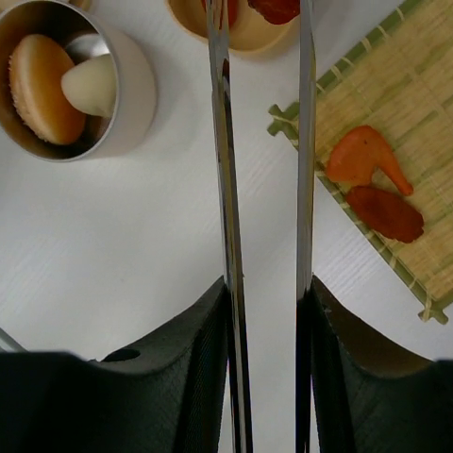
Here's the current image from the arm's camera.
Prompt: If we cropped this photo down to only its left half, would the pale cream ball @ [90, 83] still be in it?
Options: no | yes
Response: yes

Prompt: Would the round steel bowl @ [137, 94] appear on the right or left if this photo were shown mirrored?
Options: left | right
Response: right

